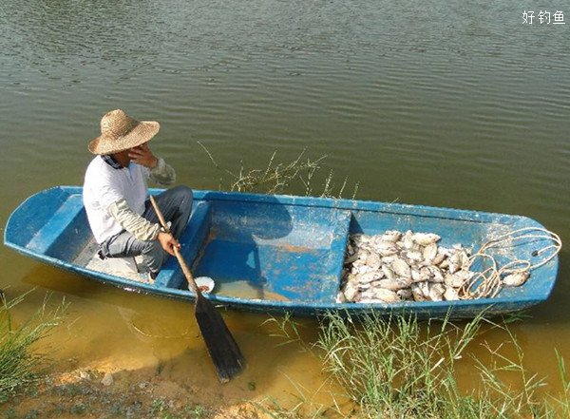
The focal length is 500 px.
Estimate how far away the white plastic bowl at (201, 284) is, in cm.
516.8
